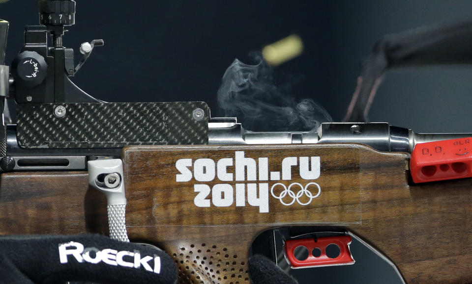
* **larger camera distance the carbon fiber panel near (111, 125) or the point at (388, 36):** point at (388, 36)
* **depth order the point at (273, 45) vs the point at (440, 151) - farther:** point at (273, 45)
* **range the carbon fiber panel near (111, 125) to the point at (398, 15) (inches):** 8
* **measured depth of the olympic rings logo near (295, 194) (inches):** 17
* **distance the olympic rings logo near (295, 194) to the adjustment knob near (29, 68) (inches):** 5
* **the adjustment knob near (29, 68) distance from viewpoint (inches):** 17
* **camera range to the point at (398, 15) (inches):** 22
